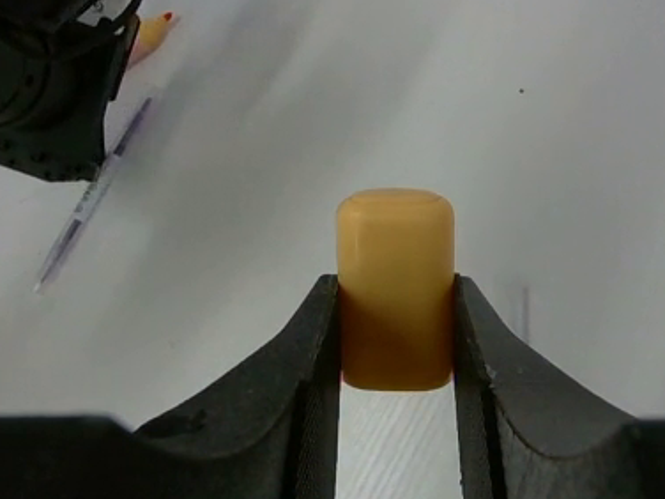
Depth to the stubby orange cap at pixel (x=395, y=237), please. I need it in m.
0.132 m, roughly.
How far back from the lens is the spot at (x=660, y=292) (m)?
About 0.328 m from the camera.
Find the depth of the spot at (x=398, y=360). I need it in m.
It's roughly 0.136 m from the lens.
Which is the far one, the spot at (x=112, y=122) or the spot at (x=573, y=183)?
Farther: the spot at (x=112, y=122)
